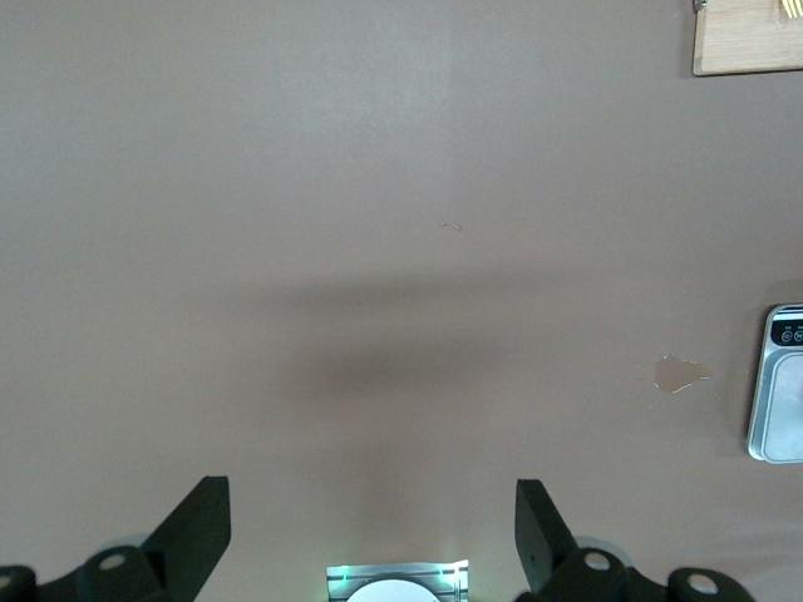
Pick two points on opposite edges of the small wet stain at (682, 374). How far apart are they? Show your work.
True size: about 7.1 cm
Endpoints: (655, 374), (712, 374)
Apparent size = 712 - 655 = 57 px
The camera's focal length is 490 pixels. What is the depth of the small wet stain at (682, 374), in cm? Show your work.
Depth = focal length * true size / apparent size = 490 * 7.1 / 57 = 61.0 cm
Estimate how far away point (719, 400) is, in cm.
60.4
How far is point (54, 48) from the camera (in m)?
0.488
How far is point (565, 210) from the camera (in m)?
0.539
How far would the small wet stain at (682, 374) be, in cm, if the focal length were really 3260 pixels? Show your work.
Depth = focal length * true size / apparent size = 3260 * 7.1 / 57 = 406.1 cm
